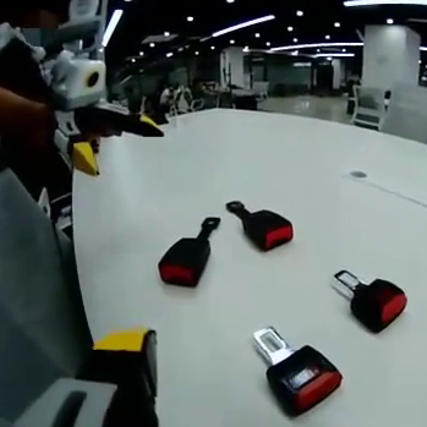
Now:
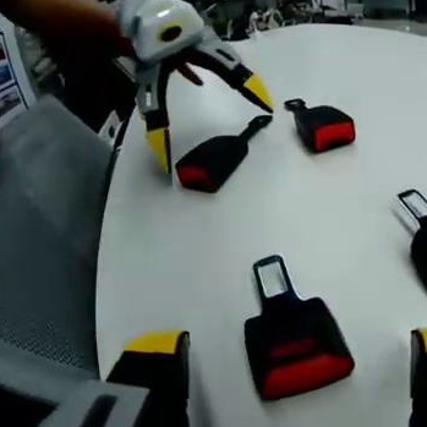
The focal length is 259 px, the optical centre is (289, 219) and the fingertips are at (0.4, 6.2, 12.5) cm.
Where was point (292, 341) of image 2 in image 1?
[304, 371]
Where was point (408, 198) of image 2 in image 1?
[341, 277]
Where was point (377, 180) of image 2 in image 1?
[315, 266]
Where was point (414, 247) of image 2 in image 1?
[352, 307]
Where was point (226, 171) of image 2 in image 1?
[200, 269]
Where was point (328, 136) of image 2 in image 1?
[275, 237]
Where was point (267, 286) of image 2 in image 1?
[268, 347]
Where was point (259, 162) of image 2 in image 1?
[223, 260]
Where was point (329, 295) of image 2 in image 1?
[308, 345]
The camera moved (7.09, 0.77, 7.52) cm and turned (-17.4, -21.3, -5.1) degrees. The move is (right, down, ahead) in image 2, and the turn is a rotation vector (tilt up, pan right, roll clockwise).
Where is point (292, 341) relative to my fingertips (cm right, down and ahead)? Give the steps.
In image 1: (304, 371)
Lens distortion: large, but it has little effect on this depth
Corrected for the turn = (304, 371) rotated by (17.4, 21.3, 5.1) degrees = (389, 291)
Shift in x = 389 - 292 = 97 px
Pixels from centre = 389 - 289 = 100 px
Depth = (focal length · move right - pixels from centre · move ahead) / shift = (259 · 7.09 - 100 · 7.52) / 97 = (1836.31 - 752) / 97 = 1084.31 / 97 = 11.2 cm
Right of the camera ≈ 0.2 cm
Down from the camera ≈ 5.7 cm
From the fingertips = (right, down, depth) - fingertips = (0.2, 5.7, 11.2) - (0.4, 6.2, 12.5) = (-0.2, -0.5, -1.3) cm
Between the fingers? yes
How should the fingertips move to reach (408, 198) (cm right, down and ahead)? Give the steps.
In image 1: (341, 277)
Lens distortion: too large to triangulate
Depth ≈ 18.5 cm
Right of the camera ≈ 9.1 cm
Down from the camera ≈ -1.6 cm
From the fingertips = (right, down, depth) - fingertips = (9.1, -1.6, 18.5) - (0.4, 6.2, 12.5) = (8.7, -7.8, 6.0) cm
Between the fingers? no
